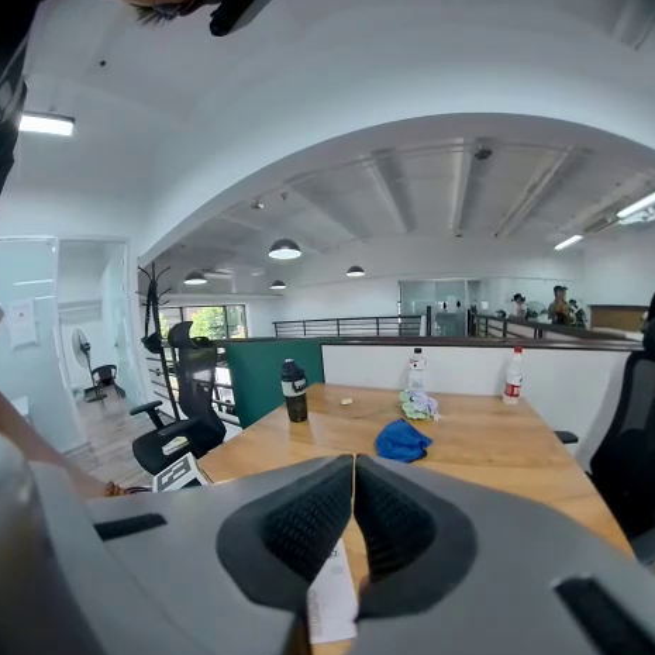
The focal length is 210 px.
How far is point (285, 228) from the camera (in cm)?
459.6
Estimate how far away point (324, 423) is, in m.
0.701
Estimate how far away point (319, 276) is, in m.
6.472
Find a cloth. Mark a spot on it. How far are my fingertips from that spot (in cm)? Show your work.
Where the fingertips would meet: at (340, 451), depth ≈ 10.7 cm
Cloth: at (399, 441), depth ≈ 51.3 cm
Ahead = object depth - fingertip depth = 51.3 - 10.7 = 40.6 cm
Right of the fingertips ≈ 12.4 cm
Down from the fingertips ≈ 17.7 cm
Straight-line distance = √(ahead² + right² + down²) = √(40.6² + 12.4² + 17.7²) = 46.0 cm
